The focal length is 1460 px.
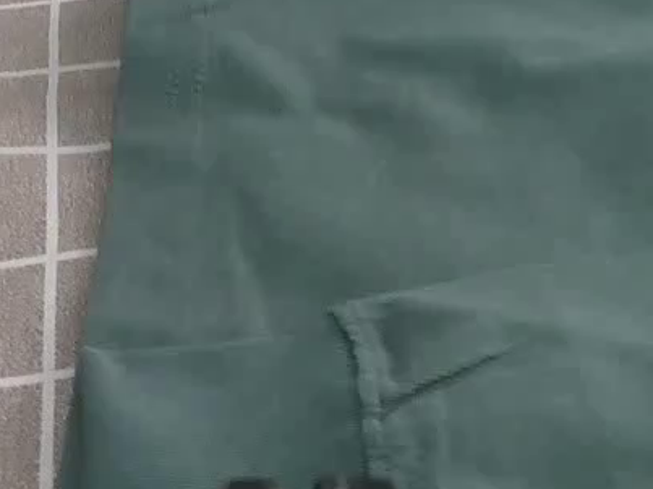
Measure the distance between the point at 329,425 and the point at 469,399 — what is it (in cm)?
3.0

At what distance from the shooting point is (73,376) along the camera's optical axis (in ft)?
1.018

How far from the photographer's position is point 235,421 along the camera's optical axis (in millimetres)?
298

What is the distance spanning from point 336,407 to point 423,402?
19 millimetres

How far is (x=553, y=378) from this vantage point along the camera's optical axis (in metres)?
0.308

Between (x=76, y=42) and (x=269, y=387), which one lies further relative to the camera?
(x=76, y=42)

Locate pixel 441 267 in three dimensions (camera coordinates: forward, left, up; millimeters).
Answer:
(333, -26, -5)

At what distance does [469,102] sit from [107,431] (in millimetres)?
138

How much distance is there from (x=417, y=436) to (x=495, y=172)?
0.286 ft

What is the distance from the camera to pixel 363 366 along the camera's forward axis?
310mm

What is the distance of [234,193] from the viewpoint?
1.153ft

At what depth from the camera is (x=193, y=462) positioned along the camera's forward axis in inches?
11.46

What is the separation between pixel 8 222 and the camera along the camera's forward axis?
34.7cm

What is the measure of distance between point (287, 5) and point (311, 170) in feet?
0.243

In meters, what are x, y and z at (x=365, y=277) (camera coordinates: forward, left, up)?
(0.330, -0.009, -0.007)

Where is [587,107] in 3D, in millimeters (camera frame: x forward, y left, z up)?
(375, -66, 35)

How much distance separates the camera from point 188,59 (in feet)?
1.287

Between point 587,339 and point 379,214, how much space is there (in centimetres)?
5.9

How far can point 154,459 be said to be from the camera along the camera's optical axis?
291 millimetres
